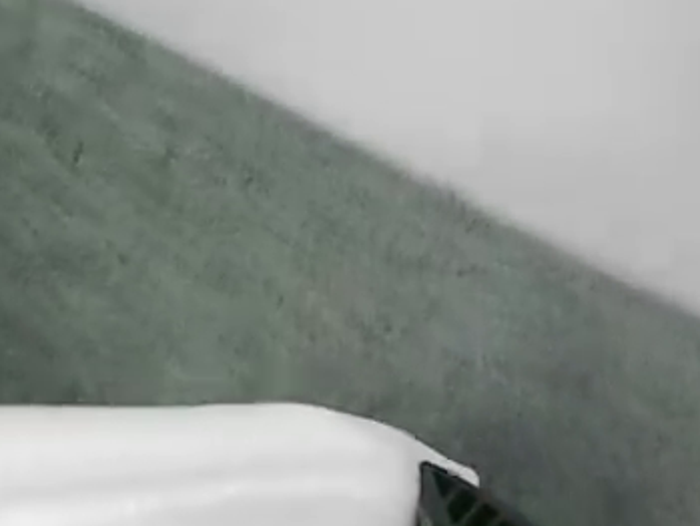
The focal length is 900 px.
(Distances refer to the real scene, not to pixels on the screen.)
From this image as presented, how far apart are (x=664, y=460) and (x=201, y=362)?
155 mm

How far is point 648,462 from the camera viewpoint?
0.951ft

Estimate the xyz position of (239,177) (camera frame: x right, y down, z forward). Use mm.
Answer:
(-35, -27, 304)

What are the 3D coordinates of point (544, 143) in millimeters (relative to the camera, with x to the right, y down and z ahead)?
(65, -40, 301)

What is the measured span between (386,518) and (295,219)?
0.188 m

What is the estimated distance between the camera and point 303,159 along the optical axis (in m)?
0.313

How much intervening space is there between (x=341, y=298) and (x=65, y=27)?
0.125 meters

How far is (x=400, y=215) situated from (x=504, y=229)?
3.8 cm

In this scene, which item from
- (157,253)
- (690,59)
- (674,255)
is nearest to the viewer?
(690,59)

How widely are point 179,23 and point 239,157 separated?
5.1 centimetres

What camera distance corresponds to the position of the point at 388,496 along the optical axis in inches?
4.86

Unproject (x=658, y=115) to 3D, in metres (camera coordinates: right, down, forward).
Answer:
(0.095, -0.046, 0.274)

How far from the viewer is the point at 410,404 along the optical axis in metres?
0.281

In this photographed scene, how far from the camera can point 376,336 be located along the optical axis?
0.949 ft

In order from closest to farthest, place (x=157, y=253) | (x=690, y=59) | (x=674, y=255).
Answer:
(x=690, y=59) → (x=157, y=253) → (x=674, y=255)

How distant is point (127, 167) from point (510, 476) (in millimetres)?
154

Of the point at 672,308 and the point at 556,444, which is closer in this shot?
the point at 556,444

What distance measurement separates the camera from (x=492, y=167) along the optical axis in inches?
12.51

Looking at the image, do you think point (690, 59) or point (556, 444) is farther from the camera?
point (556, 444)

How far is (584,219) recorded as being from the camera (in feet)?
1.050

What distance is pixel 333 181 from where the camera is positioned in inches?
12.26

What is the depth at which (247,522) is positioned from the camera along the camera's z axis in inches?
4.57

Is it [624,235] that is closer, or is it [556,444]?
[556,444]
